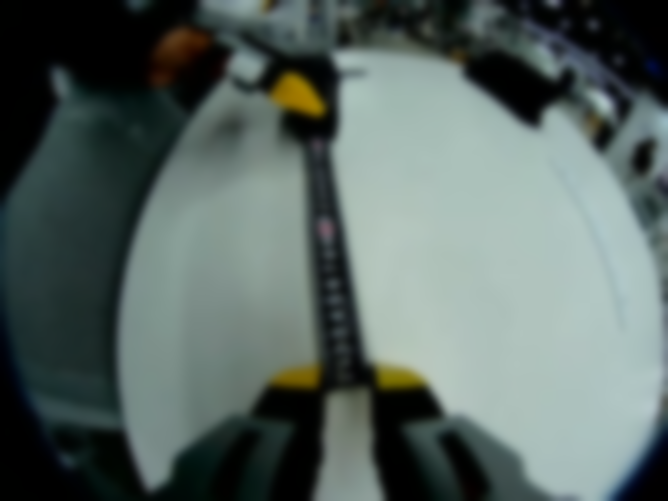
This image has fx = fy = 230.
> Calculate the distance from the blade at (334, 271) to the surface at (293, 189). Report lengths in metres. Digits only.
0.090
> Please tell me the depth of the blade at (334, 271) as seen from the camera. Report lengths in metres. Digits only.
0.139
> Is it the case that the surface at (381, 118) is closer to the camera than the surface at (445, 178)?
no
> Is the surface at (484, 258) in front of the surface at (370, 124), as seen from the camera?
yes
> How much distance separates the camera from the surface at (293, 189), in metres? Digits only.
0.189
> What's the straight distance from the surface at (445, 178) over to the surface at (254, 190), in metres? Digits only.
0.178
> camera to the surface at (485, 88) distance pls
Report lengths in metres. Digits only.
0.327
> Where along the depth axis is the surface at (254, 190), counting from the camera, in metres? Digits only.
0.191
